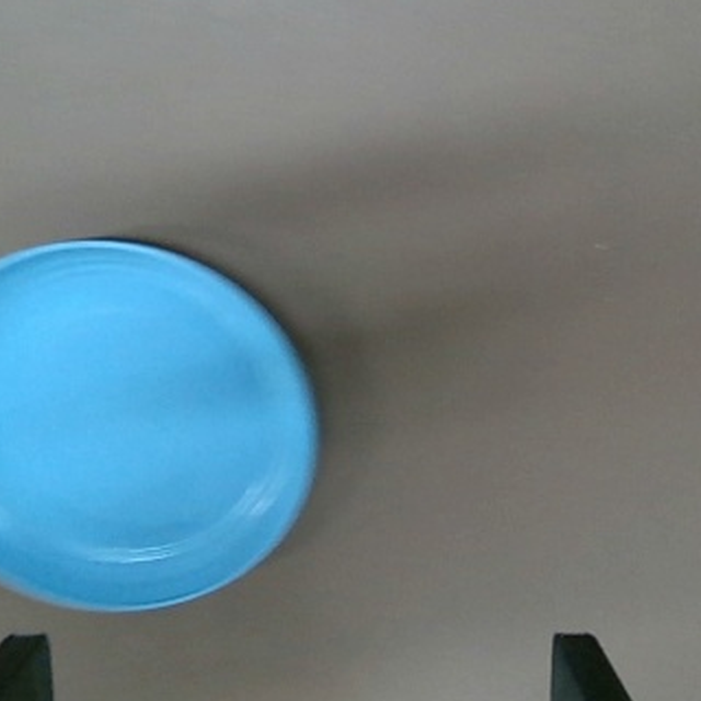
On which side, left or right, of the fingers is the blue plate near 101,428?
left
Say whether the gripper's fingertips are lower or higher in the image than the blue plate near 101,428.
lower
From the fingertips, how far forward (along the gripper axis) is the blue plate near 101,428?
26.7 cm
